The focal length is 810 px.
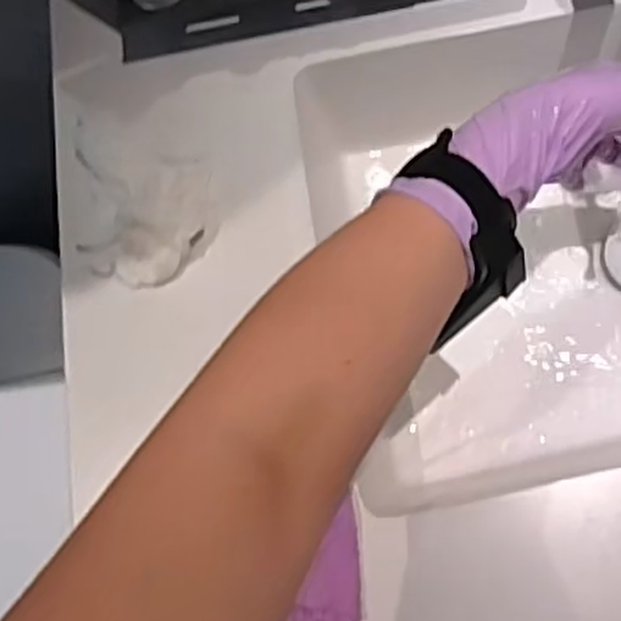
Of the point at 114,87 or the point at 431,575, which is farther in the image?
the point at 114,87

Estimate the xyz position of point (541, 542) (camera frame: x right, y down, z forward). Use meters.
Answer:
(0.138, 0.137, 0.490)

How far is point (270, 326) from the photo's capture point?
29.4 centimetres

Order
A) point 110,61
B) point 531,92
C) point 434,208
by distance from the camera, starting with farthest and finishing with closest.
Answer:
point 110,61, point 531,92, point 434,208

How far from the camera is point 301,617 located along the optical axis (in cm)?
48.6

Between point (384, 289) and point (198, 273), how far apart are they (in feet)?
0.922

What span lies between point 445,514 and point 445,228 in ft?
0.754

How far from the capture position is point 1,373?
997mm

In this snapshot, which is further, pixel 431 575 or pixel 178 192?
pixel 178 192

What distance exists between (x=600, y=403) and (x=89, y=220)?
404 millimetres

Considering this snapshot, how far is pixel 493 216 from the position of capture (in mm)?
355

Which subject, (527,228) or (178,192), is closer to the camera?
(178,192)

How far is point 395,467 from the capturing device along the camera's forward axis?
24.15 inches

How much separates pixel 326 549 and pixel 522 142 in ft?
0.873

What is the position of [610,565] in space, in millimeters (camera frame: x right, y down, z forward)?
(177, 149, 477)

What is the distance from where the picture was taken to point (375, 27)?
597 mm

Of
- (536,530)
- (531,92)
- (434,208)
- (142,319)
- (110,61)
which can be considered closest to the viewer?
(434,208)

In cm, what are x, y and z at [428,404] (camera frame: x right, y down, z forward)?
(9.3, 7.2, 63.4)

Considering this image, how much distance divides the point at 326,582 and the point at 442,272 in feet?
0.768

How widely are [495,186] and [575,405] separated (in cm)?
32.8

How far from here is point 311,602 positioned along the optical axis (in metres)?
0.489

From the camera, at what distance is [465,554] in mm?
497

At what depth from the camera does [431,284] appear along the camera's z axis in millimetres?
332
